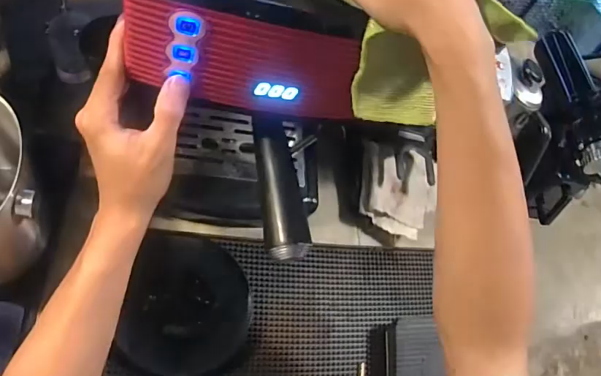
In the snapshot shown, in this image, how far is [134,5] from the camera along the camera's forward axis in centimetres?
24.8

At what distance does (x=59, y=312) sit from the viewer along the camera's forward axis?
0.308 metres

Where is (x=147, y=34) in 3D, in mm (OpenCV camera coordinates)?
(-96, -101, 268)

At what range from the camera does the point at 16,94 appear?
1.368 feet

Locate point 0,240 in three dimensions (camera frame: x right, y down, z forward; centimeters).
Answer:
(-25.0, 4.8, 31.8)

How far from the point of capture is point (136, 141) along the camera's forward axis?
0.986ft

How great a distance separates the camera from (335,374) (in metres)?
0.482

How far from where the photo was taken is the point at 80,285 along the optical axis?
0.311 metres

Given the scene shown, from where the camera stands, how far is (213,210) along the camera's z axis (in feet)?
1.672

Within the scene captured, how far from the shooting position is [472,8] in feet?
0.800

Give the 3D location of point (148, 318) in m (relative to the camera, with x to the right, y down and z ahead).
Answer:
(-0.153, 0.138, 0.436)

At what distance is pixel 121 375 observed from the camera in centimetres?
39.5
